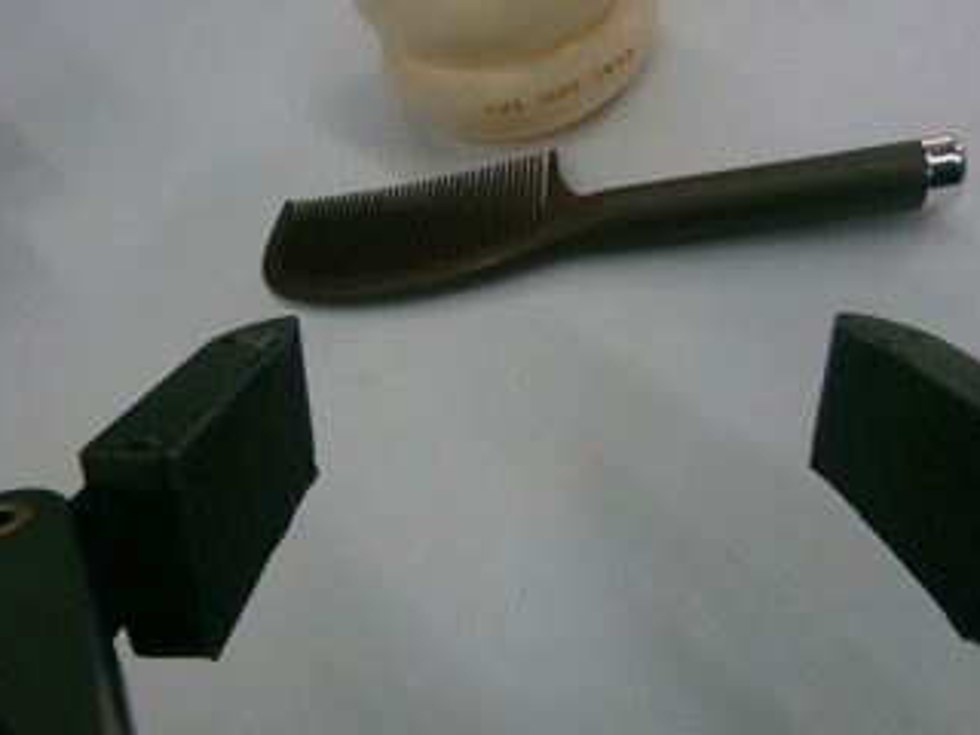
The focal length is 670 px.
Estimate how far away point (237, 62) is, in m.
0.315
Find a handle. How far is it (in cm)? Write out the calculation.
Position in the image: (880, 179)
Opposite edges: (550, 227), (962, 168)
Apparent span = √((962 − 550)² + (227 − 168)²) = 416 px
Physical span ≈ 11.3 cm
Distance = focal length × physical span ÷ apparent span = 670 × 11.3 ÷ 416 = 18.2 cm
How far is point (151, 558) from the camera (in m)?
0.070
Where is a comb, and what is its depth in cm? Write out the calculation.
Position in the image: (430, 237)
Opposite edges: (265, 260), (959, 142)
Apparent span = √((959 − 265)² + (260 − 142)²) = 704 px
Physical span ≈ 21.7 cm
Distance = focal length × physical span ÷ apparent span = 670 × 21.7 ÷ 704 = 20.7 cm
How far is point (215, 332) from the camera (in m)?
0.229
